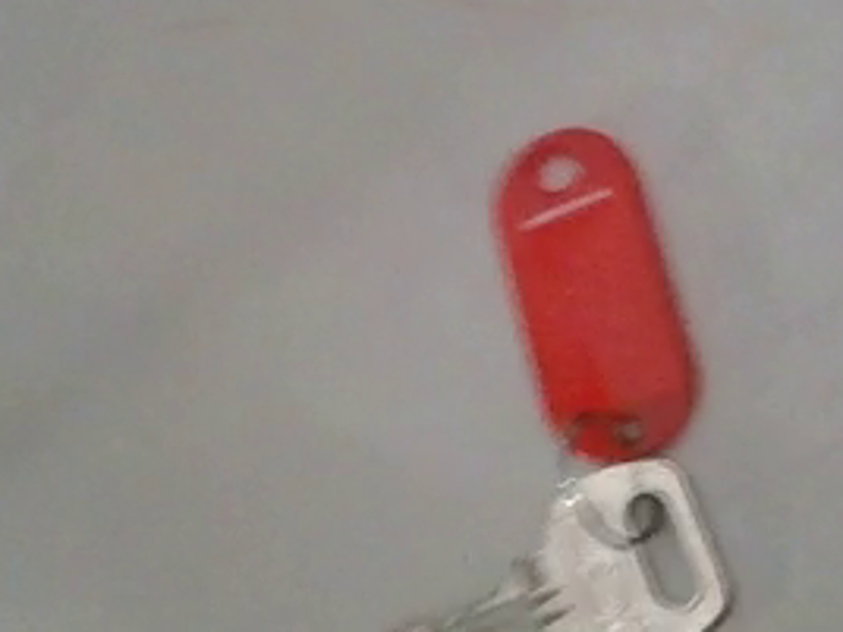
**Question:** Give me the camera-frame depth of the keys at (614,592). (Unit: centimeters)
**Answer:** 15.9 centimeters

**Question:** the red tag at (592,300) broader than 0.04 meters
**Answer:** No

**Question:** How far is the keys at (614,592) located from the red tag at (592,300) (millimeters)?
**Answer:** 39 millimeters

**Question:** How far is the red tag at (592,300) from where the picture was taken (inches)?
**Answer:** 6.7 inches

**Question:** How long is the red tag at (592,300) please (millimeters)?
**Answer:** 49 millimeters

